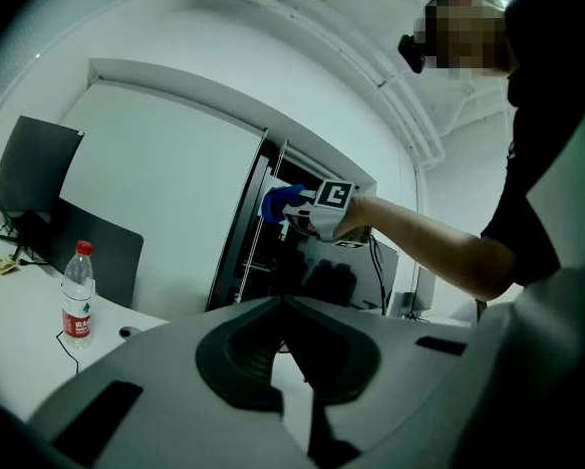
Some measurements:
Distance of the monitor at (349,265) from the lens? (Unit: meters)
approximately 0.474 metres
How far into the scene is the spot at (259,174), counting from the camera? (Unit: meters)
approximately 0.820 metres
Report the depth value at the cloth at (276,203). (Unit: meters)
approximately 0.321 metres
how far away is the spot at (180,242) from the camera in this shot
(Unit: meters)
approximately 0.545 metres
Farther one, the spot at (401,276) or the spot at (186,174)?
the spot at (401,276)
If you measured from the camera, how much farther would the spot at (318,89) be than the spot at (230,202)? (Unit: meters)
approximately 0.163 metres
For this image, determine the depth of the spot at (160,128). (Unit: meters)
approximately 0.468 metres
